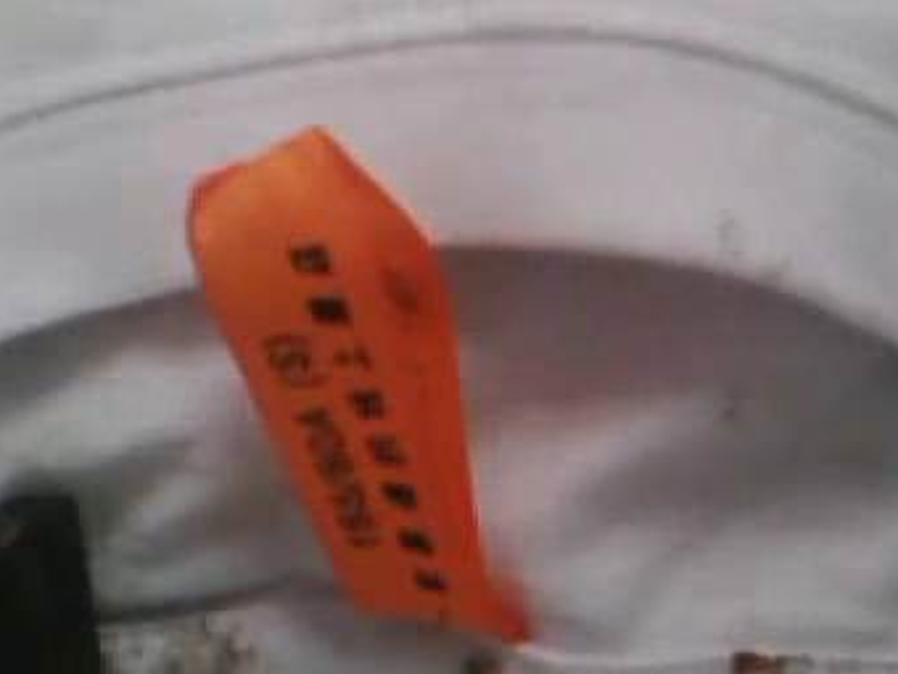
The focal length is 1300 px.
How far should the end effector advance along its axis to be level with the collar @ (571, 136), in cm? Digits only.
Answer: 0.6
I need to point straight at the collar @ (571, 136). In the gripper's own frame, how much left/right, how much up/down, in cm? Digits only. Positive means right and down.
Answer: 0.1, -4.1
